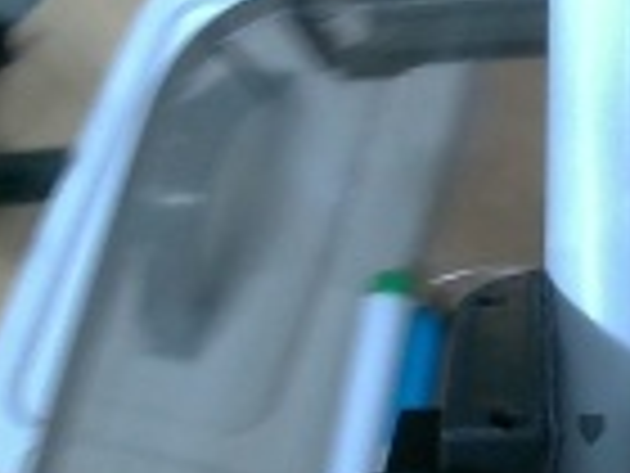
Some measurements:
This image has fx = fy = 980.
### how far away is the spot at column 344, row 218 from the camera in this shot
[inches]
Approx. 14.6 inches

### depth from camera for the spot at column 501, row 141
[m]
Approx. 0.359 metres

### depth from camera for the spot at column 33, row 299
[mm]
Approx. 428 millimetres

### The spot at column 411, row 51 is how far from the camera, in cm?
Approx. 25.6 centimetres

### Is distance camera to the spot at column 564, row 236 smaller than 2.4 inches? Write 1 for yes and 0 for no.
0

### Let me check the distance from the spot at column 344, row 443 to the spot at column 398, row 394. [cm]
Approx. 2.3 centimetres

